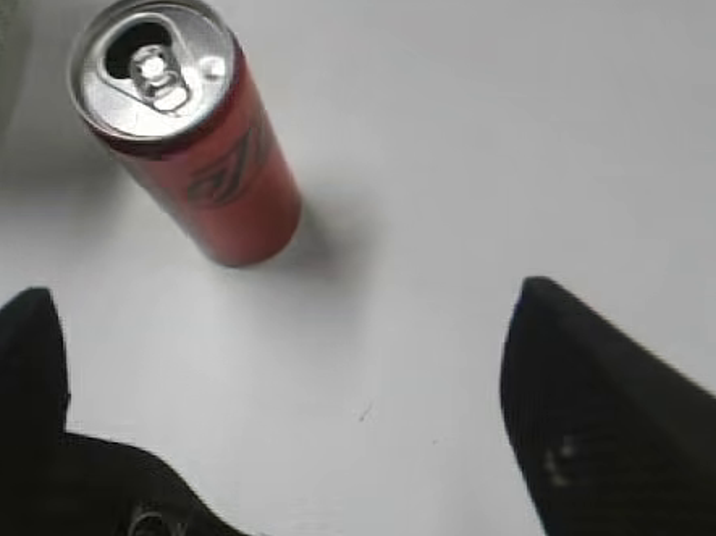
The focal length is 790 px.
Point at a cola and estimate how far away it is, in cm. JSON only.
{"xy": [202, 131], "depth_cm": 26.6}
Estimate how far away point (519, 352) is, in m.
0.114
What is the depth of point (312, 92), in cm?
41.2
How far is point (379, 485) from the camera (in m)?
0.335
